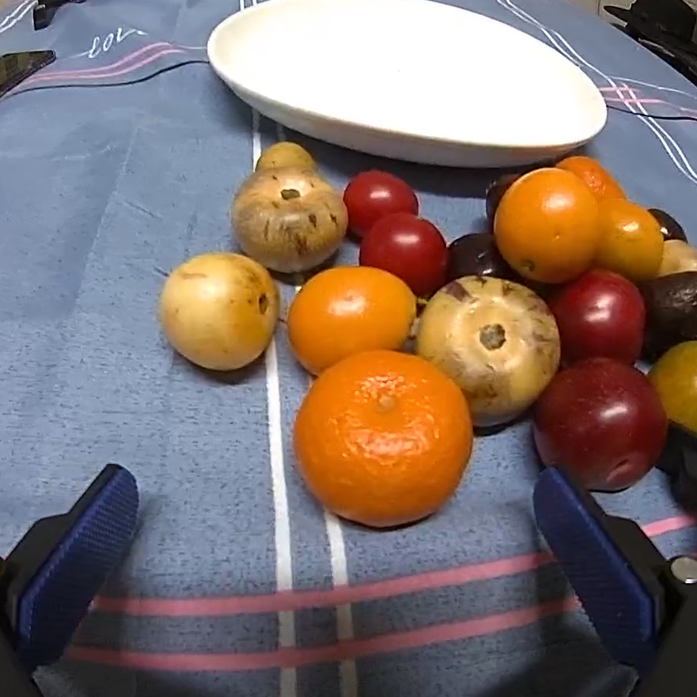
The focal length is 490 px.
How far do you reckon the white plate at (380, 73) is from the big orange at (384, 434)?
That's roughly 0.270m.
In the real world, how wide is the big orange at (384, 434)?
Probably around 0.042m.
